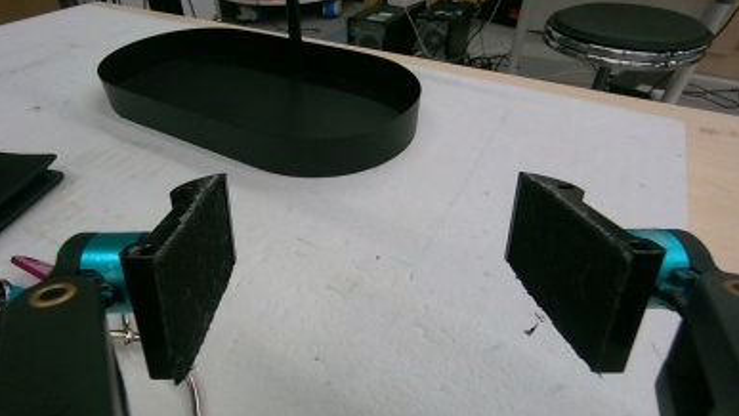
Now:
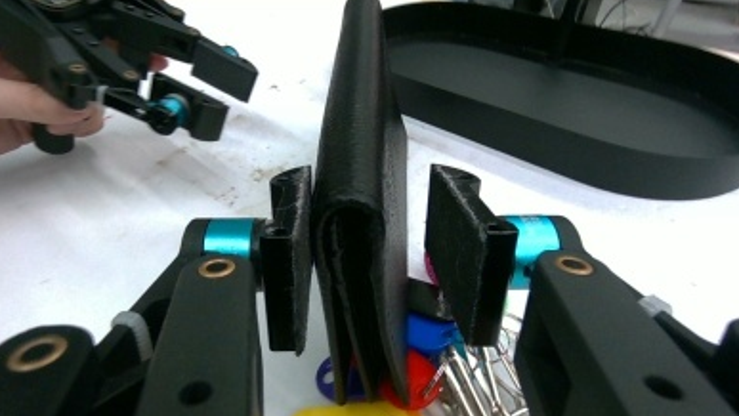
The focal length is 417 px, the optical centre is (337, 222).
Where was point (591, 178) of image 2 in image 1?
[262, 164]
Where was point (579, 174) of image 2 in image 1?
[255, 162]
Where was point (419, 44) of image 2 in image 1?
[192, 66]
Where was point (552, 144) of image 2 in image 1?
[229, 137]
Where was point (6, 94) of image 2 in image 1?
out of view
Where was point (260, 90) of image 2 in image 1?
[23, 112]
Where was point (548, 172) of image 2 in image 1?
[238, 163]
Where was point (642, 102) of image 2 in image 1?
[350, 103]
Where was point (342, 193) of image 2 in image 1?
moved
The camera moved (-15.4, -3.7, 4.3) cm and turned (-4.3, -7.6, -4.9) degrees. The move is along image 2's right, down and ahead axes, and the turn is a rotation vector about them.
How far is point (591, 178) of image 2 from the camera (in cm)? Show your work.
Same point in image 1: (262, 164)
Lens distortion: small
With the camera's turn undone = (262, 164) rotated by (4.3, 7.6, 4.9) degrees = (324, 129)
Shift in x = 324 − 591 = -267 px
Pixels from centre = 324 − 337 = -13 px
Depth = (focal length × move right − pixels from centre × move ahead) ÷ shift = (417 × (-15.4) − (-13) × 4.3) ÷ (-267) = (-6421.8 − (-55.9)) ÷ (-267) = -6365.9 ÷ (-267) = 23.8 cm
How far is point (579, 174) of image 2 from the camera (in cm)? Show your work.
Same point in image 1: (255, 162)
Lens distortion: small
With the camera's turn undone = (255, 162) rotated by (4.3, 7.6, 4.9) degrees = (317, 126)
Shift in x = 317 − 579 = -262 px
Pixels from centre = 317 − 337 = -20 px
Depth = (focal length × move right − pixels from centre × move ahead) ÷ shift = (417 × (-15.4) − (-20) × 4.3) ÷ (-262) = (-6421.8 − (-86)) ÷ (-262) = -6335.8 ÷ (-262) = 24.2 cm
